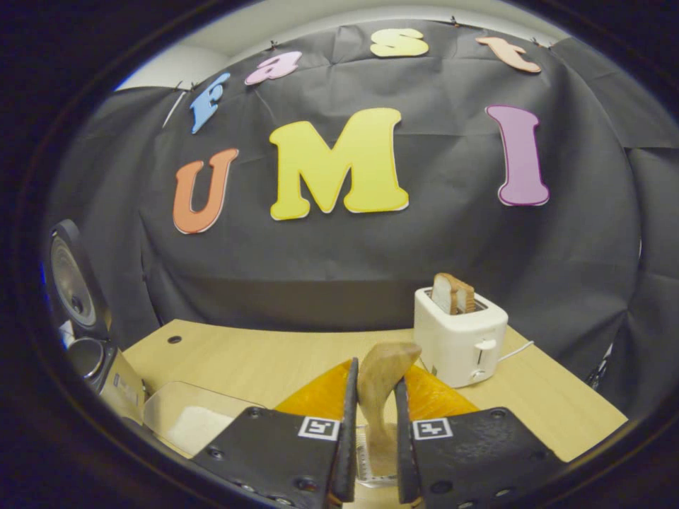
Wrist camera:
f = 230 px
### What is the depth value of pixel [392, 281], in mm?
527 millimeters

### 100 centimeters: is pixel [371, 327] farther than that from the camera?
no

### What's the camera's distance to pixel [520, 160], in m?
0.356 meters

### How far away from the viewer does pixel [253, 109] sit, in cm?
57.5 centimeters

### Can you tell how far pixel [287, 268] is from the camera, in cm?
58.3 centimeters

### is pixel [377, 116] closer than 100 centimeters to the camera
yes

